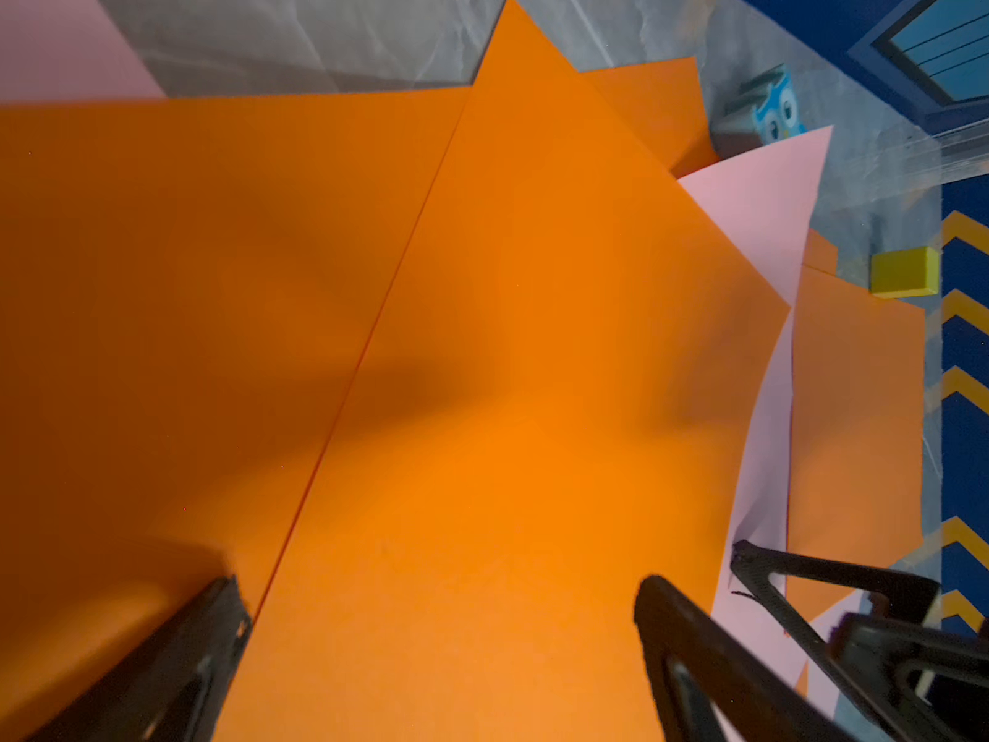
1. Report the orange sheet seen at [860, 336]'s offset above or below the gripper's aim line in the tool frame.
Move the gripper 1.3 inches down.
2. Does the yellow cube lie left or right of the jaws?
Hmm, right.
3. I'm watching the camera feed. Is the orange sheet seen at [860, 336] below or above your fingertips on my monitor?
The orange sheet seen at [860, 336] appears above the fingertips in the image.
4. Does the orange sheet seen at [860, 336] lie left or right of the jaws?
Hmm, right.
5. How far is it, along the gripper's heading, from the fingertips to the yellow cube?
It's 9.4 inches.
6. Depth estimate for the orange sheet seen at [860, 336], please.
It's about 12.2 inches away.
